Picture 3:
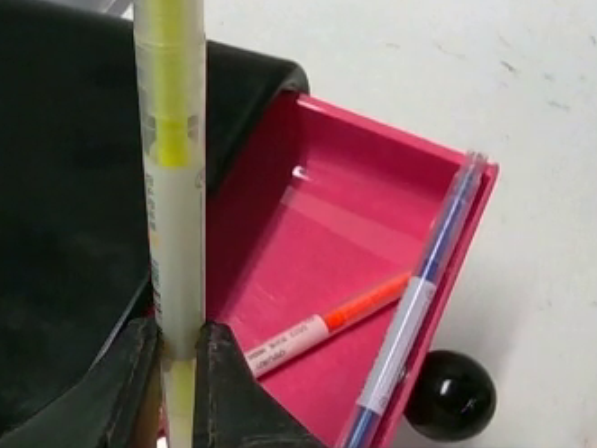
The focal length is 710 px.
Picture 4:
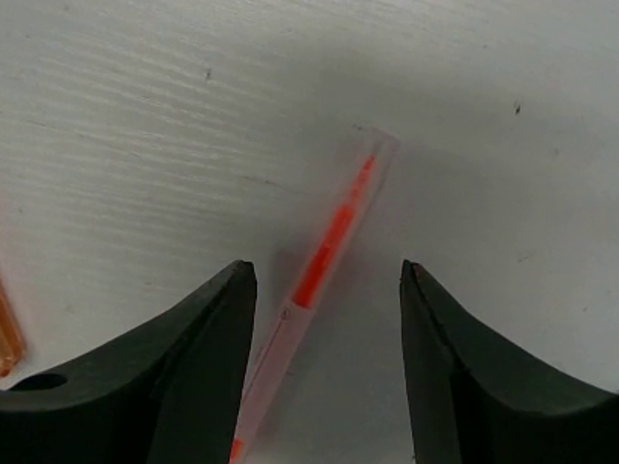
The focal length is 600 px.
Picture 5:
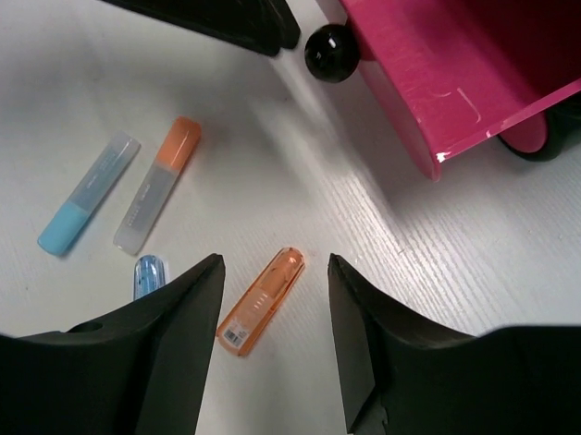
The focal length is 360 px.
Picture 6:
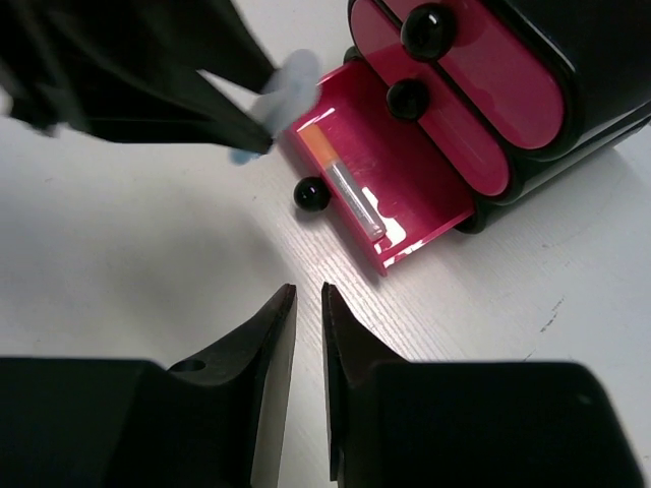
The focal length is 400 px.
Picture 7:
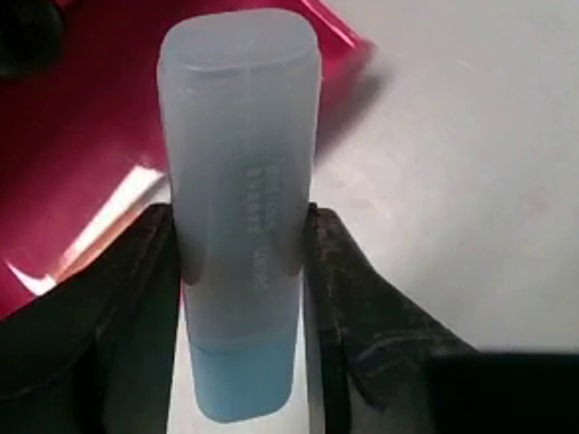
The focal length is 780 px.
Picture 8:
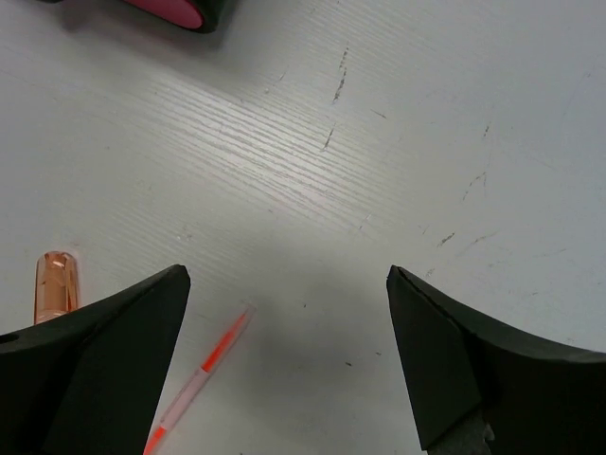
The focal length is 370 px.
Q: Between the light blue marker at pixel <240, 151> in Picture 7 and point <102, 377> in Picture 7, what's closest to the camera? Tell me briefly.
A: Looks like point <102, 377> in Picture 7.
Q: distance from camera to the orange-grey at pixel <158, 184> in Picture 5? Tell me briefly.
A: Depth: 0.292 meters.
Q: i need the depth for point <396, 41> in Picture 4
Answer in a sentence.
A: Its depth is about 0.150 meters.
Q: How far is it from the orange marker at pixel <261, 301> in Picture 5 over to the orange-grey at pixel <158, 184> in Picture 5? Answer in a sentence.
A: They're about 0.127 meters apart.
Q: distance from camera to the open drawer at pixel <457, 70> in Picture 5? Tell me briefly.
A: Close to 0.199 meters.
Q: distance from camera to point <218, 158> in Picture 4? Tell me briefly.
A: Close to 0.163 meters.
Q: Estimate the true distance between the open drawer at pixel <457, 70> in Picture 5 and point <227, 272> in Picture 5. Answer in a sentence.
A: That's roughly 0.202 meters.
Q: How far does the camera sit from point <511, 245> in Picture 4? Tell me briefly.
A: Roughly 0.168 meters from the viewpoint.
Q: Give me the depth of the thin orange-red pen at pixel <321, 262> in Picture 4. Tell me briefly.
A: Looks like 0.172 meters.
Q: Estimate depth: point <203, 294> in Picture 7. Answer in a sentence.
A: It's about 0.151 meters away.
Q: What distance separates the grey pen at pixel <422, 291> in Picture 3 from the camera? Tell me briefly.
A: Approximately 0.240 meters.
